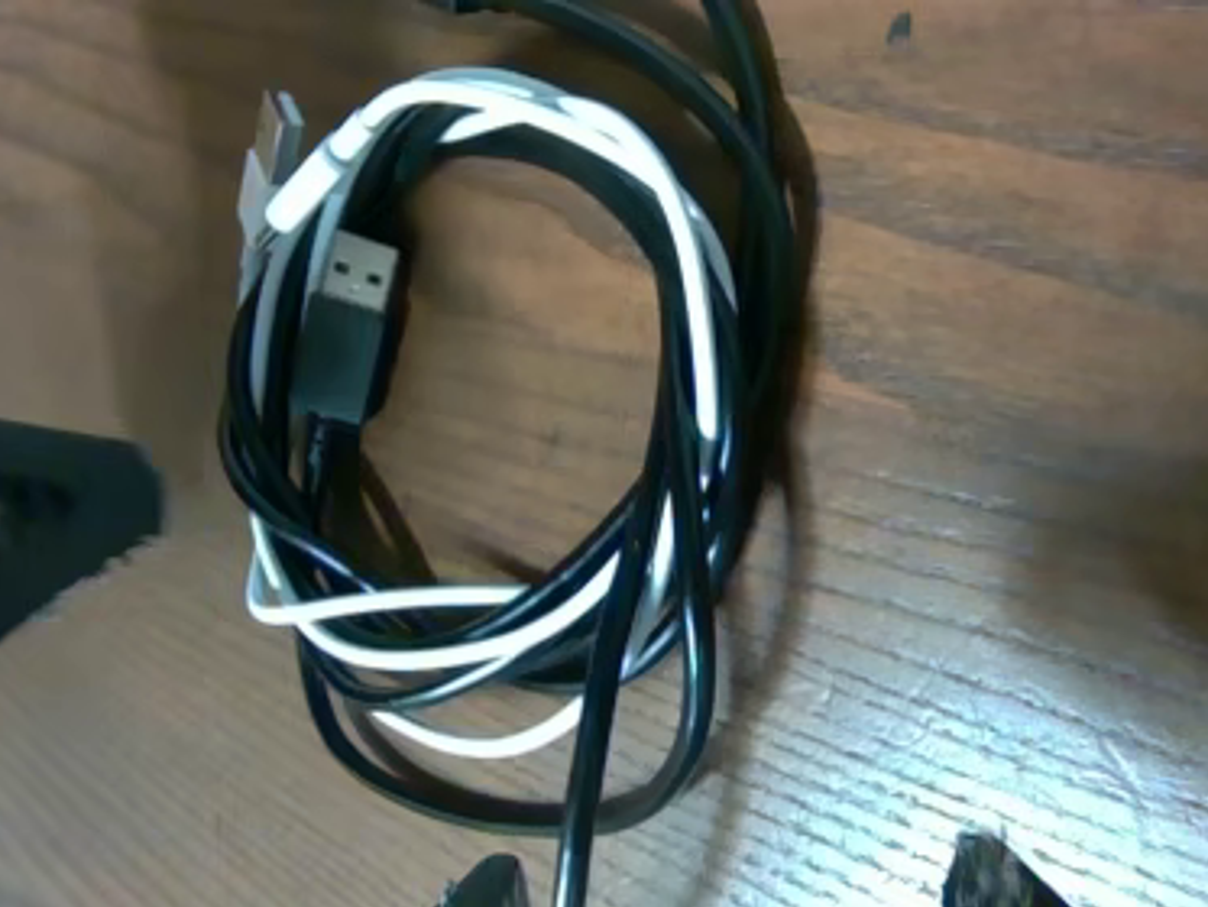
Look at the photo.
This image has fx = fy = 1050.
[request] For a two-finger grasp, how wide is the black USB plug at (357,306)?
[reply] Approx. 1.7 centimetres
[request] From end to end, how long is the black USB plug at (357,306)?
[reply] Approx. 3.3 centimetres
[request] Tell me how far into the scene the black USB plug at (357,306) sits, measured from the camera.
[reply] Approx. 18.8 centimetres
